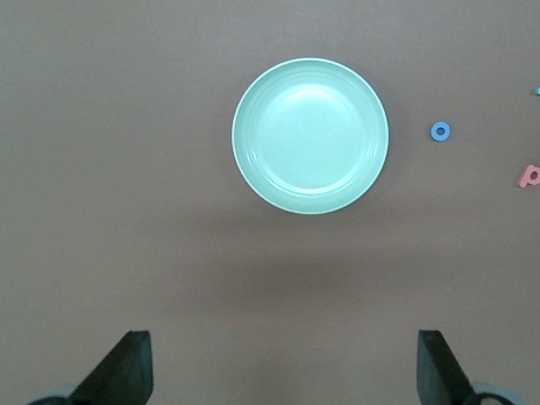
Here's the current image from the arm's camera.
the green plate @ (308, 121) from gripper fingertips: 43.6cm.
